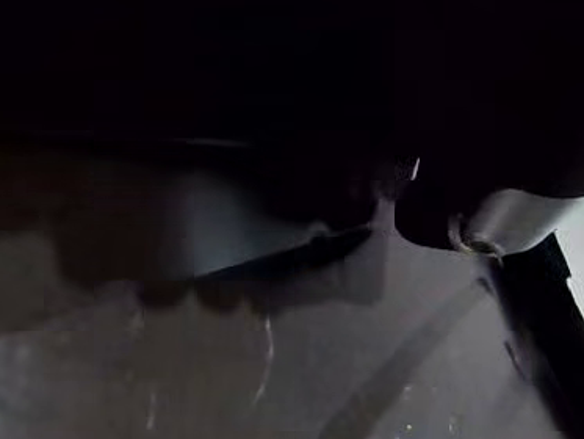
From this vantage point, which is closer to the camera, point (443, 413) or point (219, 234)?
point (219, 234)

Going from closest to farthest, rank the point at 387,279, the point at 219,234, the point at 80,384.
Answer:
the point at 80,384
the point at 219,234
the point at 387,279

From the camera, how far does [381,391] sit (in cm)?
9.9

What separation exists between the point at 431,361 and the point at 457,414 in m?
0.03

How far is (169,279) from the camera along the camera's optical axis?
0.07 metres

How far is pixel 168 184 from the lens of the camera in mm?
74

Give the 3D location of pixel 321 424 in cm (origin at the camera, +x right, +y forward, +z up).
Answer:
(0.5, 8.4, -3.6)

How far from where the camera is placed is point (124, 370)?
6.2 cm

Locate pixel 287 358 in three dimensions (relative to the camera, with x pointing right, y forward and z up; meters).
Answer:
(-0.001, 0.082, -0.024)

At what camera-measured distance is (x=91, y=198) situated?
6.6 cm

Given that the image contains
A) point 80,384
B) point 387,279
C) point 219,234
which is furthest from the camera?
point 387,279

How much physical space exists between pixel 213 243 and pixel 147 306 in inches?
0.59

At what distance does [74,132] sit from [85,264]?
19 mm

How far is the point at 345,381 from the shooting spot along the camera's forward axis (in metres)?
0.09

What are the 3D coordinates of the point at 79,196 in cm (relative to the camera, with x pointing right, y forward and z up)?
(-2.9, 6.5, 0.3)

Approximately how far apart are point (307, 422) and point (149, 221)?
0.143 feet

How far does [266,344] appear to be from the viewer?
80mm

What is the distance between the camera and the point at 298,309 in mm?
87

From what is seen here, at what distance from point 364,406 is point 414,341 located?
0.03 m

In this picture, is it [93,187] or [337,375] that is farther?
[337,375]

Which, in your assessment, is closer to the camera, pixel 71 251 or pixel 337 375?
pixel 71 251

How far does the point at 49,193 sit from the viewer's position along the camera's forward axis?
0.06m

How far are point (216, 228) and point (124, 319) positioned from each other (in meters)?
0.02
